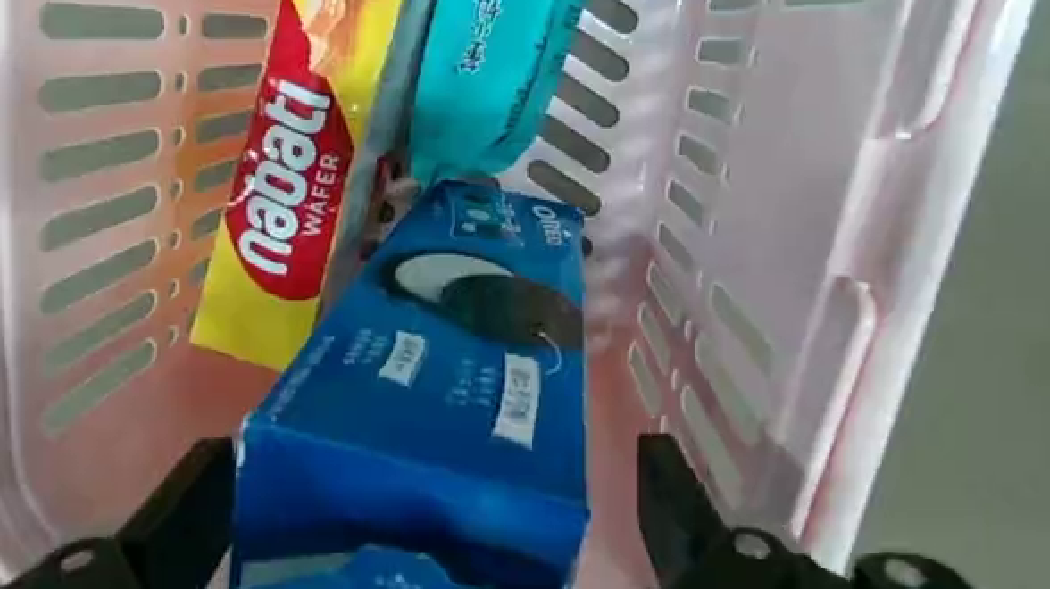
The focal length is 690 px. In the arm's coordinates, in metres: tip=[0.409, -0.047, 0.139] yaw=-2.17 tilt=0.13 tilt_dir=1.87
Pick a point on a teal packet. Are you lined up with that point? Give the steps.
Teal packet: at (506, 16)
Where the gripper would land: (443, 441)
Offset right in the image ≈ 0.011 m
Offset up in the image ≈ 0.096 m
Image right, in the arm's axes = (cos(yaw), sin(yaw)) = (cos(-2.17), sin(-2.17)) = (-0.564, -0.826)
Image up, in the arm's axes = (-sin(yaw), cos(yaw)) = (0.826, -0.564)
Move = offset right * image right + offset up * image up = 0.011 * (-0.564, -0.826) + 0.096 * (0.826, -0.564) = (0.073, -0.063) m
Target = tip + move = (0.409, -0.047) + (0.073, -0.063) = (0.482, -0.110) m
Distance to move = sqrt(0.073^2 + (-0.063)^2) = 0.096 m
Lined up (within 0.02 m)? 0.096 >= 0.02, so no
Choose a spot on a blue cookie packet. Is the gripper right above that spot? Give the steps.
Blue cookie packet: at (427, 447)
Where the gripper would land: (443, 441)
Offset right in the image ≈ 0.003 m
Offset up in the image ≈ 0.022 m
Image right, in the arm's axes = (cos(yaw), sin(yaw)) = (cos(-2.17), sin(-2.17)) = (-0.564, -0.826)
Image up, in the arm's axes = (-sin(yaw), cos(yaw)) = (0.826, -0.564)
Move = offset right * image right + offset up * image up = 0.003 * (-0.564, -0.826) + 0.022 * (0.826, -0.564) = (0.016, -0.015) m
Target = tip + move = (0.409, -0.047) + (0.016, -0.015) = (0.425, -0.062) m
Distance to move = sqrt(0.016^2 + (-0.015)^2) = 0.022 m
Lined up (within 0.02 m)? 0.022 >= 0.02, so no
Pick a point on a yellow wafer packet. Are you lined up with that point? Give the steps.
Yellow wafer packet: at (327, 107)
Where the gripper would land: (443, 441)
Offset right in the image ≈ -0.033 m
Offset up in the image ≈ 0.072 m
Image right, in the arm's axes = (cos(yaw), sin(yaw)) = (cos(-2.17), sin(-2.17)) = (-0.564, -0.826)
Image up, in the arm's axes = (-sin(yaw), cos(yaw)) = (0.826, -0.564)
Move = offset right * image right + offset up * image up = -0.033 * (-0.564, -0.826) + 0.072 * (0.826, -0.564) = (0.078, -0.013) m
Target = tip + move = (0.409, -0.047) + (0.078, -0.013) = (0.487, -0.060) m
Distance to move = sqrt(0.078^2 + (-0.013)^2) = 0.079 m
Lined up (within 0.02 m)? 0.079 >= 0.02, so no
